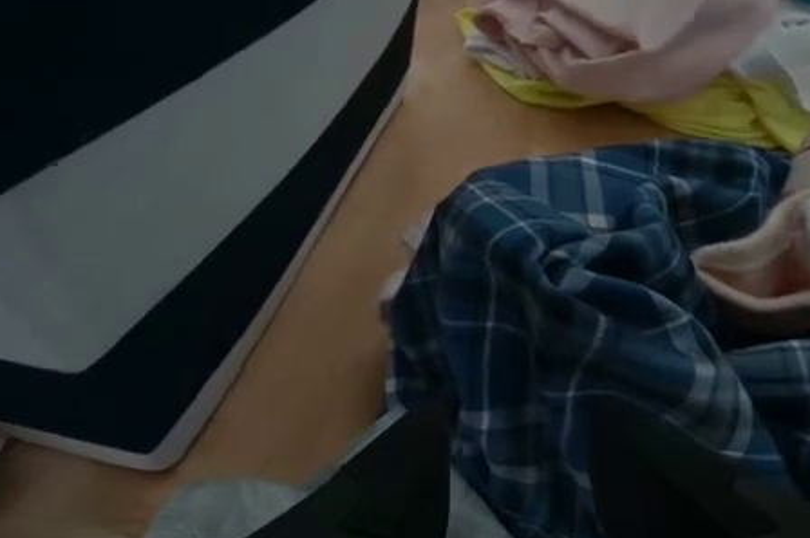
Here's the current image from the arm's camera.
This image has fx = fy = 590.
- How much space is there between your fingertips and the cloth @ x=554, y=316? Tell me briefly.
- Estimated at 3.8 cm.
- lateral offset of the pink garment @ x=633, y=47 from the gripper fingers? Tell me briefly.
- About 9.9 cm right, I think.
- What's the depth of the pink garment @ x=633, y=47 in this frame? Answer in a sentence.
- It's about 38.7 cm away.
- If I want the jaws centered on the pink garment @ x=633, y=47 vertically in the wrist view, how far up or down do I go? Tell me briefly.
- Roughly 9.6 cm up.
